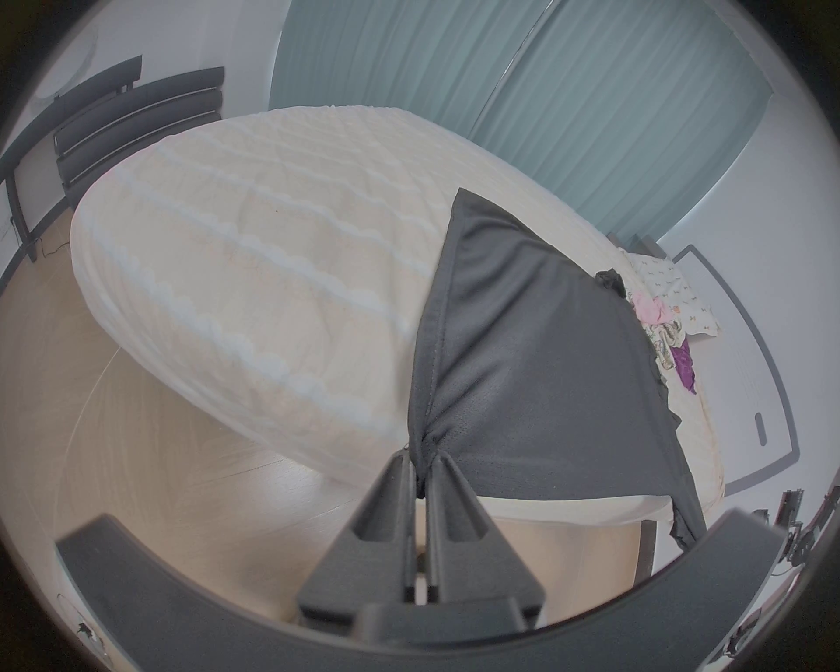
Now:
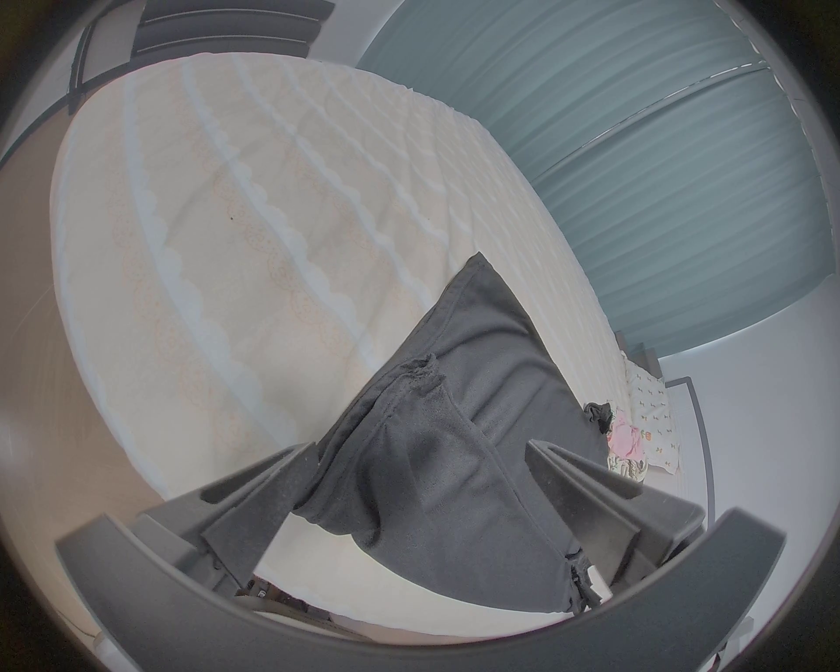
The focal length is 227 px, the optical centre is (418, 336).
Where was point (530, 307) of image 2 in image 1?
hidden
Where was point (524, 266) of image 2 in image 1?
[488, 195]
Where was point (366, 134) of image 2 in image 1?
[325, 147]
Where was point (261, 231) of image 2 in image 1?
[299, 211]
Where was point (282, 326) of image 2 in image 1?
[340, 251]
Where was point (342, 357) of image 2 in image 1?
[385, 260]
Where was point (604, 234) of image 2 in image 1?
[553, 152]
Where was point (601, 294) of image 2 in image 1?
[576, 207]
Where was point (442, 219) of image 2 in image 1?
[408, 179]
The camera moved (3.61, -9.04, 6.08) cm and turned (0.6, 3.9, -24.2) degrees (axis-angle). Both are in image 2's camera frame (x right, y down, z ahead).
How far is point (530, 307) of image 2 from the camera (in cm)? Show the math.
Same point in image 1: hidden, so can't triangulate
Depth: about 35.3 cm
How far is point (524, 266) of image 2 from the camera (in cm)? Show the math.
Same point in image 1: (488, 195)
Lens distortion: too large to triangulate
Depth: about 40.2 cm
